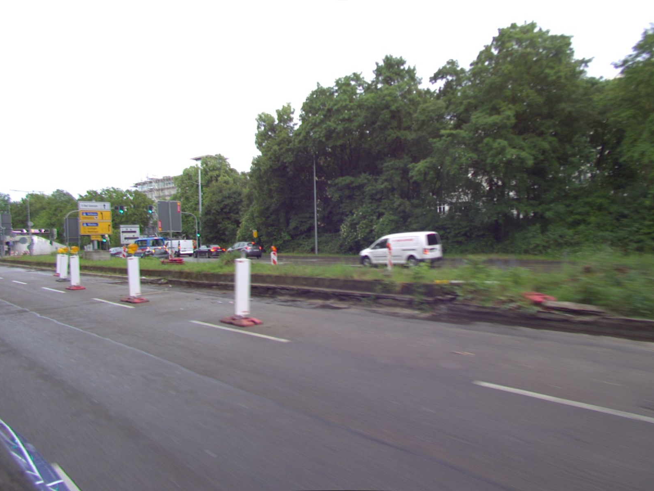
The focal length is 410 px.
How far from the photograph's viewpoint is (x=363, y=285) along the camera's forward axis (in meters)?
11.0

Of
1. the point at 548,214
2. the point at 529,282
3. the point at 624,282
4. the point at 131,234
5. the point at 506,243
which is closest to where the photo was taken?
the point at 624,282

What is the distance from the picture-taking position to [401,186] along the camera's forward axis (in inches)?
1370

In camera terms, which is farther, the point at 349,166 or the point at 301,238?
the point at 301,238

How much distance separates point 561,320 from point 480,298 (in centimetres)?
167

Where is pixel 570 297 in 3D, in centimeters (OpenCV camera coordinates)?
(464, 95, 757)

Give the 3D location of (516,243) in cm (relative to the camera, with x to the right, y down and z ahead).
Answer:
(1287, -14, 2713)

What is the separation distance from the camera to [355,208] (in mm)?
38240

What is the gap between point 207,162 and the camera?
264 feet

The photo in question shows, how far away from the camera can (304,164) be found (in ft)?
162

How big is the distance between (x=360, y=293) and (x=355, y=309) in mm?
608

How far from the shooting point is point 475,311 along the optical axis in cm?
852

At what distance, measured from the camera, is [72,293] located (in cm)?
1505

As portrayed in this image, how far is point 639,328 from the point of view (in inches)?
259

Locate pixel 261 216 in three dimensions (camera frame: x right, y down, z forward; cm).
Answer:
(-731, -316, 4636)

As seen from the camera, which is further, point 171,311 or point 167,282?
point 167,282

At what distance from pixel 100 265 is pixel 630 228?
31.7 m

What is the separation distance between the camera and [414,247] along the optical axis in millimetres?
20390

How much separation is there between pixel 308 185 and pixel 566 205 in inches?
1062

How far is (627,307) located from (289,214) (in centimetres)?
4184

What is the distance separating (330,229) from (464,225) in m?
16.9

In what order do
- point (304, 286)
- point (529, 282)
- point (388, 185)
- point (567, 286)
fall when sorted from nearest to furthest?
point (567, 286), point (529, 282), point (304, 286), point (388, 185)

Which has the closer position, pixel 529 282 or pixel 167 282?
pixel 529 282
